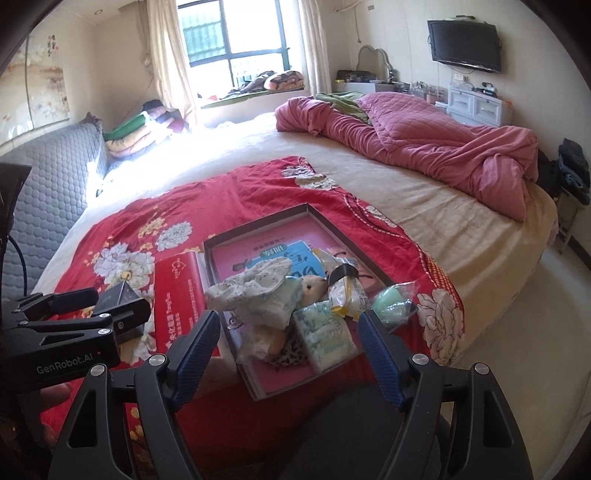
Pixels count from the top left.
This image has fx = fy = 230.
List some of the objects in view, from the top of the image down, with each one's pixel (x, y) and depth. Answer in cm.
- green item in plastic: [345, 102], 100.6 cm
- green item in plastic: [130, 126], 134.5 cm
- white cloth: [265, 277], 24.5 cm
- plush toy: [315, 287], 28.6 cm
- green item in plastic: [390, 295], 25.8 cm
- yellow plastic package: [347, 297], 23.9 cm
- red box: [179, 301], 24.3 cm
- red floral blanket: [225, 427], 20.6 cm

